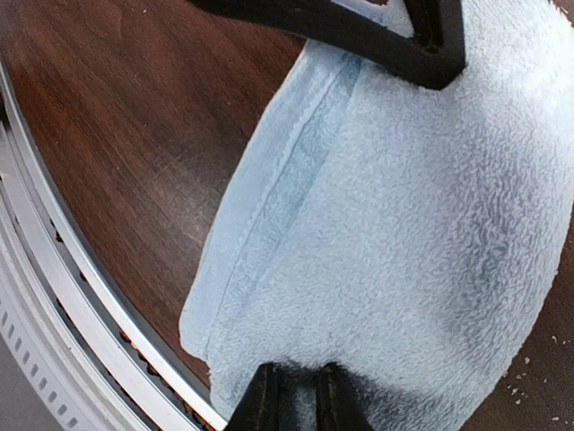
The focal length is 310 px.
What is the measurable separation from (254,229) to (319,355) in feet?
0.142

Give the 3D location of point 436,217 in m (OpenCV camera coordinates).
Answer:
(0.039, 0.001, 0.076)

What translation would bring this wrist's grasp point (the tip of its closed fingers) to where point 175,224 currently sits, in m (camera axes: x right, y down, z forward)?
(-0.052, -0.050, 0.033)

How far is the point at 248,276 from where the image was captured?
95 mm

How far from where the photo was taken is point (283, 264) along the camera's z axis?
0.090 metres

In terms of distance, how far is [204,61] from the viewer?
125 mm

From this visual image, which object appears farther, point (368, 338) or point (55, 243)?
point (55, 243)

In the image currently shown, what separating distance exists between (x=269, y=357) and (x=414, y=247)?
5.4 cm

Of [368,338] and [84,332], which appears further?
[84,332]

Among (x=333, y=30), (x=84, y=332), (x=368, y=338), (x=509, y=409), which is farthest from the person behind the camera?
(x=84, y=332)

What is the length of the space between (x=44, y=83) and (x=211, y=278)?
181 millimetres

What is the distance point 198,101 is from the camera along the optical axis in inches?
4.92

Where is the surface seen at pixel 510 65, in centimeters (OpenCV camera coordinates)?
(6.6, -4.5, 6.7)

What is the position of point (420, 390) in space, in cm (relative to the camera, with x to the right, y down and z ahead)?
(3.7, 5.1, 7.3)

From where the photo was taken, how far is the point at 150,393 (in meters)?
0.126

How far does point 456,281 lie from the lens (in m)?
0.073

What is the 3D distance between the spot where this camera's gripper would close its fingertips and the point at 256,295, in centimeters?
3.2

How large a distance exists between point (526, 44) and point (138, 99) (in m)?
0.163

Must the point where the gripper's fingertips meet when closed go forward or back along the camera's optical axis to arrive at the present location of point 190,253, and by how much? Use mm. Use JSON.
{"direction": "forward", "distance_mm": 32}

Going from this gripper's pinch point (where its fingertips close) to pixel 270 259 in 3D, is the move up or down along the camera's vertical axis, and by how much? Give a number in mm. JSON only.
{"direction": "up", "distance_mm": 40}

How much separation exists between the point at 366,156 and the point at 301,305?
0.047 metres

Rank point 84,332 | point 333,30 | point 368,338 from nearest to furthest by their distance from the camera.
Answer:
point 333,30 < point 368,338 < point 84,332

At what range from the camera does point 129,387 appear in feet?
0.418

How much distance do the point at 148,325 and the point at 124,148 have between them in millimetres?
86

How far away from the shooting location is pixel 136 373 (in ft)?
0.418

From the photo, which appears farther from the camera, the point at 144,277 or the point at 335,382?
the point at 144,277

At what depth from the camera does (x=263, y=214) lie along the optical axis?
3.67 inches
